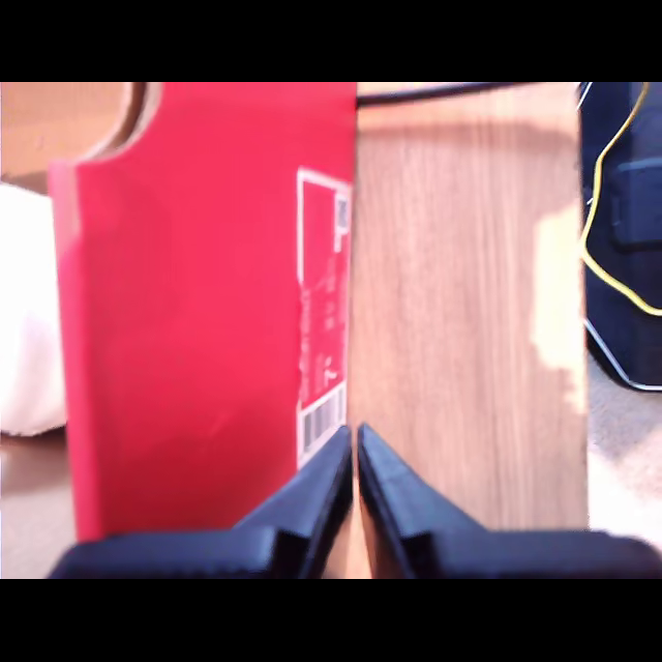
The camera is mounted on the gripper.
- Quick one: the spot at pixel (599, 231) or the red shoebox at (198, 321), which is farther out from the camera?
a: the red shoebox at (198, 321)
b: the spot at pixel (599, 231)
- b
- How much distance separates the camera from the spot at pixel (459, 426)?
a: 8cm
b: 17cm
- b
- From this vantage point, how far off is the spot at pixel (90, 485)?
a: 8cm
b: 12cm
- a
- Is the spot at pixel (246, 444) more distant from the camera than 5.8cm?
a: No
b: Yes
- b
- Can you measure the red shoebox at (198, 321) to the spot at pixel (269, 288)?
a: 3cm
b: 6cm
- a
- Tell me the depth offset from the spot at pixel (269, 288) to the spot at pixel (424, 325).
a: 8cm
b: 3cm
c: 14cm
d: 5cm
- d
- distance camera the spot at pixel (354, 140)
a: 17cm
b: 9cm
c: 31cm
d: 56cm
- a
